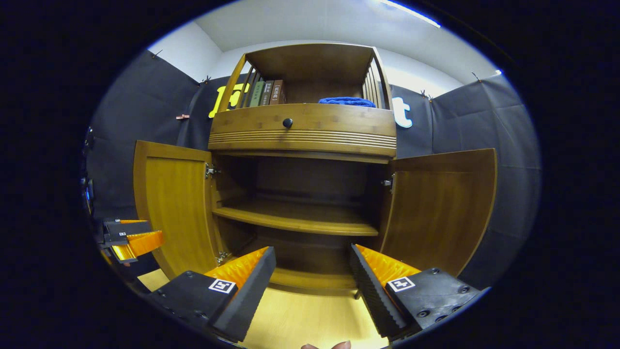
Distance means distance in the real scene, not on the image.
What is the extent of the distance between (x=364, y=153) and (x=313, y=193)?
485 millimetres

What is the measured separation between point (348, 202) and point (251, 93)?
32.34 inches

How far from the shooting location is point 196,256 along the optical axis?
13.98 inches

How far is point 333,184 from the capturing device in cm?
79.6

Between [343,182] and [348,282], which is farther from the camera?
[343,182]

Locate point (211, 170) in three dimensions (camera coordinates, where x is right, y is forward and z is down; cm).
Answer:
(-33.7, 45.1, -2.9)

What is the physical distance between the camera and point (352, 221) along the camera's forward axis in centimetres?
48.9

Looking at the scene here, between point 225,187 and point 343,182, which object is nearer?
point 225,187

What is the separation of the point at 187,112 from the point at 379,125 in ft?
3.995

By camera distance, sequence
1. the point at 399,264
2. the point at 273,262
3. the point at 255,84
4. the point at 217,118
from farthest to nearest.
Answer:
the point at 255,84, the point at 217,118, the point at 273,262, the point at 399,264

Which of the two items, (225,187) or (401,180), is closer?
(401,180)

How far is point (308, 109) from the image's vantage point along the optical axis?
1.256ft

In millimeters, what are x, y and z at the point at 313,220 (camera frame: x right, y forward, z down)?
(8, 488, 157)

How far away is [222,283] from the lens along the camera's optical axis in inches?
2.37

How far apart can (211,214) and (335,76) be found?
0.915 m

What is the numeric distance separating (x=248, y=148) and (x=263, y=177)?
0.444m

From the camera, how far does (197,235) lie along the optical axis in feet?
1.257

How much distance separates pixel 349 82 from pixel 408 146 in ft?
1.987

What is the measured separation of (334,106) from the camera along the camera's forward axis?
37.4cm

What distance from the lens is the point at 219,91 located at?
2.656ft

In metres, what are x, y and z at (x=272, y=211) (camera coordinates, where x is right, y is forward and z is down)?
(-0.146, 0.563, 0.141)

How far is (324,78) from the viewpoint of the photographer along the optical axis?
670mm

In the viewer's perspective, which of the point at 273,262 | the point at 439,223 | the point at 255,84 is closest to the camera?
the point at 273,262
